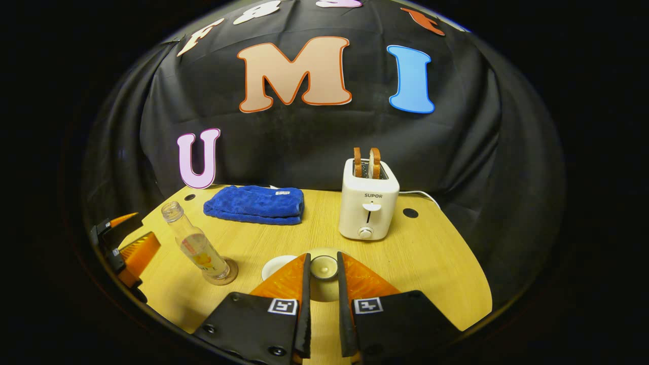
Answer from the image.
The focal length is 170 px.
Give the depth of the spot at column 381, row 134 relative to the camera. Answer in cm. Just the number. 49.7
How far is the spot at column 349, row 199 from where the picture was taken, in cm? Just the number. 33.8
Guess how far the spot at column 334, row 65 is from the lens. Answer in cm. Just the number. 37.6
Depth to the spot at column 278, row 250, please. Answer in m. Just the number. 0.348
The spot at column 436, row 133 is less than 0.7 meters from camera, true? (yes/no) Yes.
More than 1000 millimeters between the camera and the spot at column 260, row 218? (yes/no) No.
